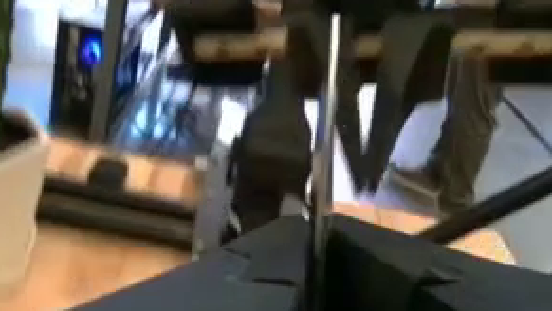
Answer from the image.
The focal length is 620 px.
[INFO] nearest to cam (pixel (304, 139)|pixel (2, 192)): pixel (2, 192)
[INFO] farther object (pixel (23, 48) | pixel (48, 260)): pixel (23, 48)
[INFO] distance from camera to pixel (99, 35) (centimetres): 237
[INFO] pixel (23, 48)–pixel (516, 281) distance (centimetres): 337
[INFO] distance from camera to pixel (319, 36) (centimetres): 27
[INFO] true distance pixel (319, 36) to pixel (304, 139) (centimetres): 37
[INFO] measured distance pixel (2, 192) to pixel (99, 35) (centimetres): 198
